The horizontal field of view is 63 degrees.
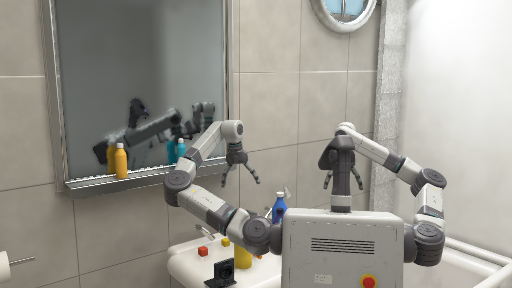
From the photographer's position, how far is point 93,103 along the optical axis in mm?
1628

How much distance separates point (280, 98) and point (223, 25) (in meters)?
0.502

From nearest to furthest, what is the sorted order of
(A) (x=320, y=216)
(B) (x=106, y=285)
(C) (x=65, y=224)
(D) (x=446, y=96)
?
(A) (x=320, y=216) → (C) (x=65, y=224) → (B) (x=106, y=285) → (D) (x=446, y=96)

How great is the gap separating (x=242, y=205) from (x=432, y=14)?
163.7 centimetres

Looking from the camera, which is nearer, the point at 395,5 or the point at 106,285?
the point at 106,285

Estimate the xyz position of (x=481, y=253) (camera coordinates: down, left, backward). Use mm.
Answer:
(636, -1310, -2444)

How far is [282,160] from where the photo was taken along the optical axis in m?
2.301

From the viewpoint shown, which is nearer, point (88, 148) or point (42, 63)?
point (42, 63)

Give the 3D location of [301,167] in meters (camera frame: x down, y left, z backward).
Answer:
(0.134, -0.260, -2.402)

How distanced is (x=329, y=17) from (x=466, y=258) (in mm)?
1609

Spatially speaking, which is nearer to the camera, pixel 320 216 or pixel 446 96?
pixel 320 216

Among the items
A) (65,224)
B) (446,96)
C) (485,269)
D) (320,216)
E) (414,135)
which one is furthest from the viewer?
(414,135)

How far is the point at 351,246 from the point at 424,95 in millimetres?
1763

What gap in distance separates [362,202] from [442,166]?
550 mm

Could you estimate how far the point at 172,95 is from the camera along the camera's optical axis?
1.829m

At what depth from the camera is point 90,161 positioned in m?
1.655

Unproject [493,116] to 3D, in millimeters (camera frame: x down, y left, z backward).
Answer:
(-154, -1327, -2351)

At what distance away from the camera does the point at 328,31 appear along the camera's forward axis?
2.365 metres

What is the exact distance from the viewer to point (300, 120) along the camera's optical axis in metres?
2.338

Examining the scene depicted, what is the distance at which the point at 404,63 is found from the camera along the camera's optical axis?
2.746 meters

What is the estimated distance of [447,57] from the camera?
2518mm

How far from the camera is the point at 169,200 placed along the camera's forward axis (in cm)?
146.3

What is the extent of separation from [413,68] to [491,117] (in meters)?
0.570
